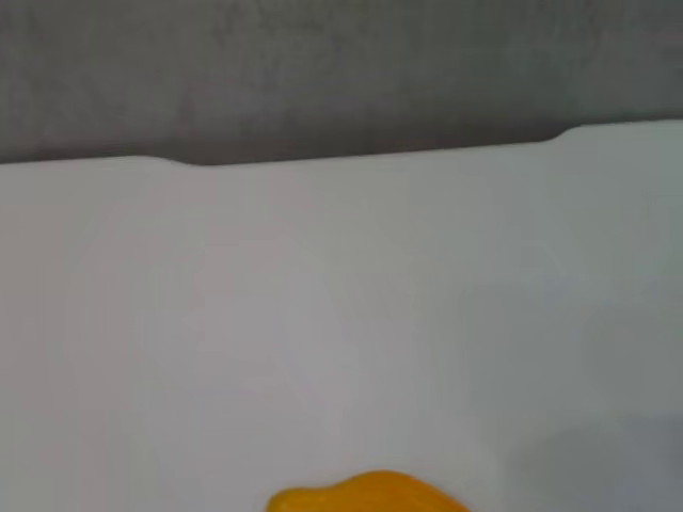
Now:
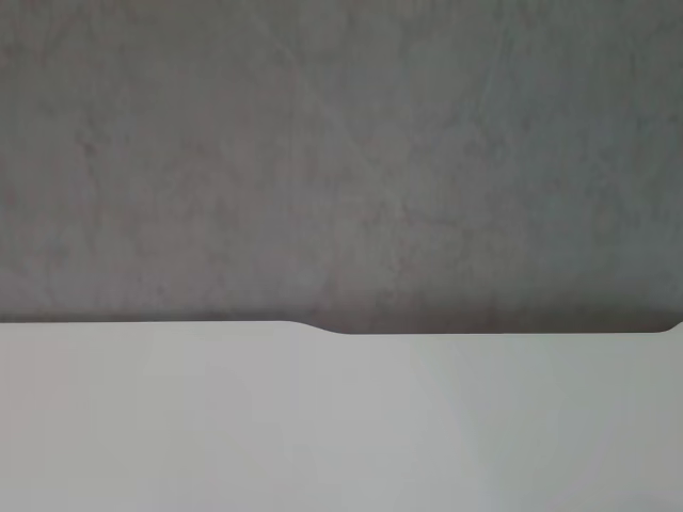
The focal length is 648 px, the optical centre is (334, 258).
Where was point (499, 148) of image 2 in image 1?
out of view
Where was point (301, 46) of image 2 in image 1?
out of view
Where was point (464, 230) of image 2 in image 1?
[340, 32]
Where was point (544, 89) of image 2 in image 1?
out of view
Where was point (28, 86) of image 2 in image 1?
out of view
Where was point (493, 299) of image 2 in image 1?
[379, 111]
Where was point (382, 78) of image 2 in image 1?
out of view
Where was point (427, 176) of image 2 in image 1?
out of view
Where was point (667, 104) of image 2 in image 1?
out of view
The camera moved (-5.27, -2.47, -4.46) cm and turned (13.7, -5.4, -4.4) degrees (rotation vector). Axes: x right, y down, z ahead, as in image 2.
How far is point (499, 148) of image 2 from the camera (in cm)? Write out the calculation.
In image 1: out of view, so can't triangulate
Depth by eye ~ 55.3 cm
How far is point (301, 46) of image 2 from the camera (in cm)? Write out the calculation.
In image 1: out of view, so can't triangulate
Depth by eye ~ 49.8 cm
